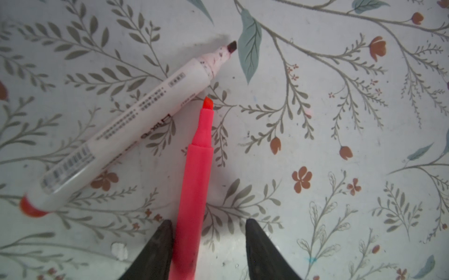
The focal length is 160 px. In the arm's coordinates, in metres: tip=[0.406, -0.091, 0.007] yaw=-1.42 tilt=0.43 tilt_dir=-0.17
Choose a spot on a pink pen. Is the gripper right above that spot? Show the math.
Pink pen: at (197, 184)
Going straight down, the gripper lands at: (208, 221)
Error right in the picture ≈ -0.008 m
Error up in the picture ≈ 0.028 m
Picture right, in the arm's axes = (cos(yaw), sin(yaw)) = (cos(-1.42), sin(-1.42)) = (0.150, -0.989)
Picture up, in the arm's axes = (-sin(yaw), cos(yaw)) = (0.989, 0.150)
Move = error right × picture right + error up × picture up = -0.008 × (0.150, -0.989) + 0.028 × (0.989, 0.150) = (0.026, 0.012) m
Goal = tip + move = (0.406, -0.091) + (0.026, 0.012) = (0.432, -0.079) m
Length of the move = √(0.026² + 0.012²) = 0.029 m
Lined up (within 0.02 m)? 0.029 ≥ 0.02, so no
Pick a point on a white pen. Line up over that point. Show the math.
White pen: at (126, 131)
Going straight down, the gripper lands at: (208, 221)
Error right in the picture ≈ -0.041 m
Error up in the picture ≈ 0.055 m
Picture right, in the arm's axes = (cos(yaw), sin(yaw)) = (cos(-1.42), sin(-1.42)) = (0.150, -0.989)
Picture up, in the arm's axes = (-sin(yaw), cos(yaw)) = (0.989, 0.150)
Move = error right × picture right + error up × picture up = -0.041 × (0.150, -0.989) + 0.055 × (0.989, 0.150) = (0.048, 0.049) m
Goal = tip + move = (0.406, -0.091) + (0.048, 0.049) = (0.454, -0.042) m
Length of the move = √(0.048² + 0.049²) = 0.069 m
Already lined up (within 0.02 m)? 0.069 ≥ 0.02, so no
